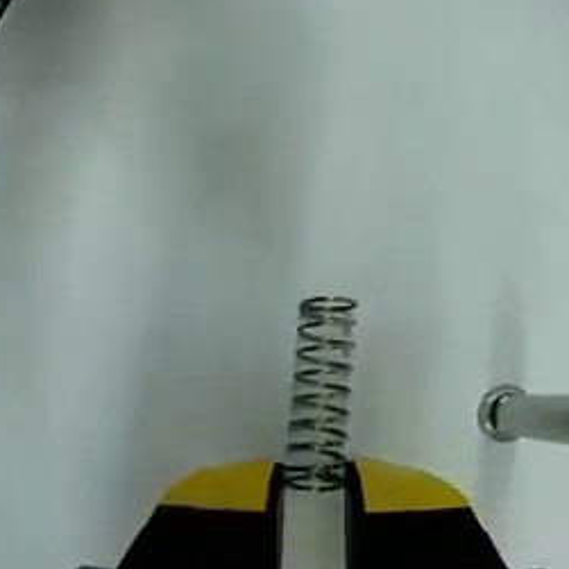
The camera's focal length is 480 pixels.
If this photo were rotated 90 degrees counterclockwise, would the bare metal pin end up below or above the loose spring?
(A) above
(B) below
A
From the camera's viewpoint, would 'go right of the loose spring' be a good hint for finding the bare metal pin?
(A) yes
(B) no
A
